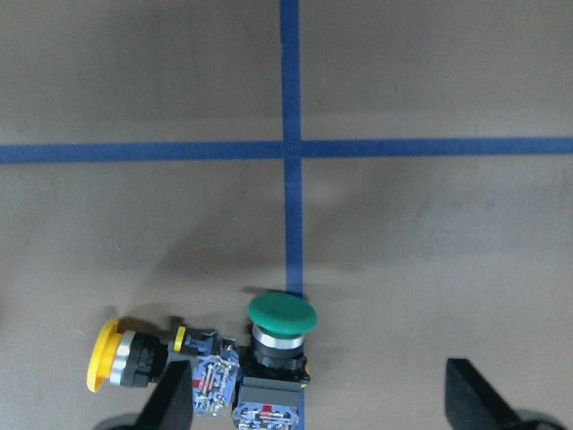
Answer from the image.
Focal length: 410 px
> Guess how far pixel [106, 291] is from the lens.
Approximately 239 millimetres
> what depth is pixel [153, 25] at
Approximately 213 millimetres
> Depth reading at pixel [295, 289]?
Approximately 244 millimetres
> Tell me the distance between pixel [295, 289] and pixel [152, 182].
Approximately 102 millimetres
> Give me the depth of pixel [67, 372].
Approximately 247 millimetres
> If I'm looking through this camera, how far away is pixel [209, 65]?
Approximately 218 millimetres
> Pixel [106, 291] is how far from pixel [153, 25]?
Approximately 149 millimetres
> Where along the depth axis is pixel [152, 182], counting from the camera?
Approximately 228 millimetres
